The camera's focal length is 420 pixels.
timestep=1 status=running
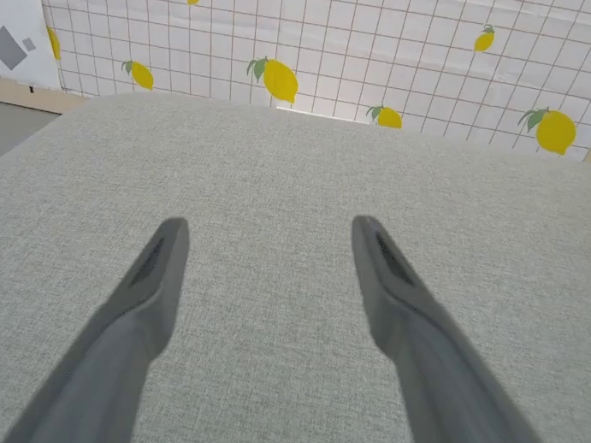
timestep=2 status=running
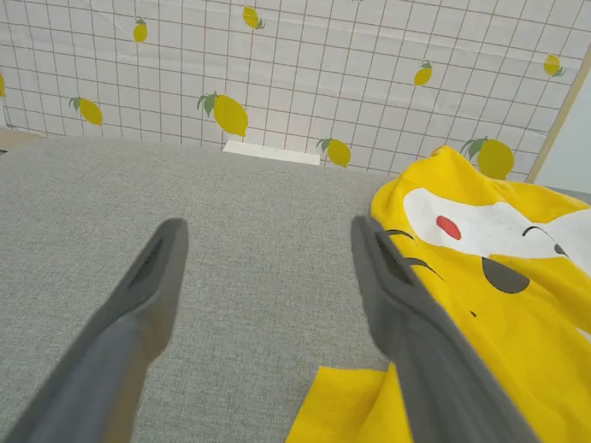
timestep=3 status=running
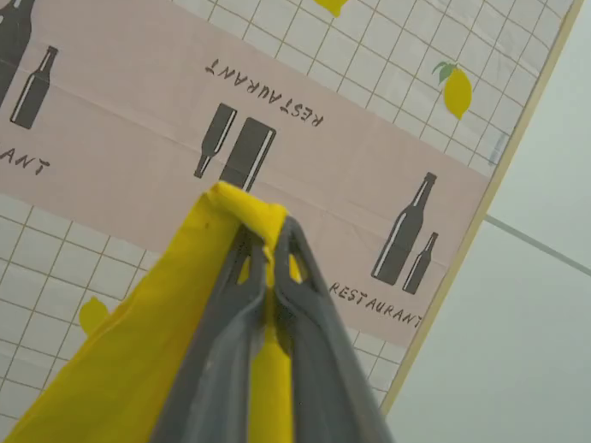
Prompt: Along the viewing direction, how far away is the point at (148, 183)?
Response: About 0.530 m from the camera.

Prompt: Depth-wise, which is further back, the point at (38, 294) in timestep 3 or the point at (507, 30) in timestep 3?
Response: Farther: the point at (507, 30) in timestep 3

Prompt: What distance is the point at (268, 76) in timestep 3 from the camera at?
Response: The depth is 0.551 m.

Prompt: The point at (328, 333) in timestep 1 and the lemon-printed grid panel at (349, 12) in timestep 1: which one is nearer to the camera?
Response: Closer: the point at (328, 333) in timestep 1

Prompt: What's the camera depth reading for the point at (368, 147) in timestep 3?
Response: The point at (368, 147) in timestep 3 sits about 0.619 m away.

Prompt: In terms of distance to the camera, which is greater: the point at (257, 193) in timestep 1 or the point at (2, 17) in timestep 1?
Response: It would be the point at (2, 17) in timestep 1.

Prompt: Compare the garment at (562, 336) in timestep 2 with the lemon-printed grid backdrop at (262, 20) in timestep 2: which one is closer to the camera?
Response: It looks like the garment is nearer.

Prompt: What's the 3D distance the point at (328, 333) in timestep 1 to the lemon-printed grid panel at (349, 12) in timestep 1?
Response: My estimate is 0.775 m.

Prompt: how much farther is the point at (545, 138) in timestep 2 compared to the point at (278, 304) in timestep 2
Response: by 0.656 m

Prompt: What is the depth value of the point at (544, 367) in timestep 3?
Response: 1.076 m from the camera.

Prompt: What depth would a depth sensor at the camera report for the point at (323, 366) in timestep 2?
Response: 0.237 m, roughly.

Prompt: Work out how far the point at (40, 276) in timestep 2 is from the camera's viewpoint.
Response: Estimated at 0.257 m.

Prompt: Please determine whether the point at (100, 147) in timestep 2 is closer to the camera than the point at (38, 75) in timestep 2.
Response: Yes

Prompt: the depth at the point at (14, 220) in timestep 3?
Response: Close to 0.485 m.

